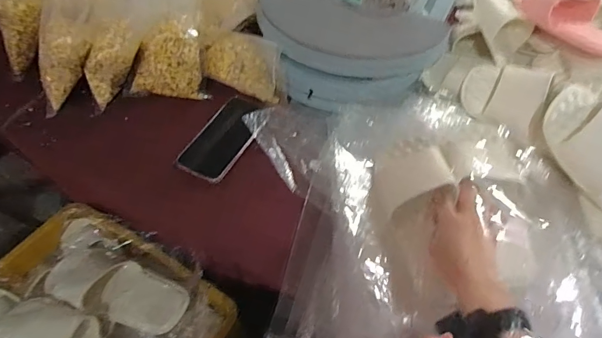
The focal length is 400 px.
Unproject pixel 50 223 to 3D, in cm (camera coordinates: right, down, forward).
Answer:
(-49.4, 10.8, 84.1)

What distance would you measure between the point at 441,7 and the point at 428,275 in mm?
512

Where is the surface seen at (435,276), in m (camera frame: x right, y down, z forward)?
(0.166, 0.133, 0.478)

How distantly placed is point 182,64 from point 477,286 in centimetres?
54.3

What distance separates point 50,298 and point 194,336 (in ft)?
0.798

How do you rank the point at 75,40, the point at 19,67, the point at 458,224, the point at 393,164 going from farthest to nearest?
the point at 19,67 > the point at 75,40 > the point at 393,164 > the point at 458,224

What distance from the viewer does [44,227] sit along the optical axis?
83.5 cm

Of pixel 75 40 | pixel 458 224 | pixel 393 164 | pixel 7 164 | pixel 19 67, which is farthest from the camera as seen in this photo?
pixel 7 164

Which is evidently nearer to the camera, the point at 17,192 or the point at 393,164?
the point at 393,164

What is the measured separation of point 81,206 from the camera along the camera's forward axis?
2.877 feet

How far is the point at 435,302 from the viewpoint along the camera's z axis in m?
0.469

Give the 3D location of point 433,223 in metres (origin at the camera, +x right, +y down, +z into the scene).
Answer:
(0.170, 0.070, 0.496)

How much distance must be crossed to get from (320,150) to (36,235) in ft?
1.984

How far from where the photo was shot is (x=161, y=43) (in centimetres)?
65.1

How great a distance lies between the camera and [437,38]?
0.637 m

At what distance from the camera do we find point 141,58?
2.200ft

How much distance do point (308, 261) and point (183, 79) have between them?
1.195 feet

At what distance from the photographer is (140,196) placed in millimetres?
818

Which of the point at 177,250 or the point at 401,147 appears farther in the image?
the point at 177,250

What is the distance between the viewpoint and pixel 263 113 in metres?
0.622

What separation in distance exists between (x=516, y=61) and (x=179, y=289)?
2.337 ft

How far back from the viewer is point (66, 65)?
25.89 inches

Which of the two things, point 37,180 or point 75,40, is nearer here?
point 75,40
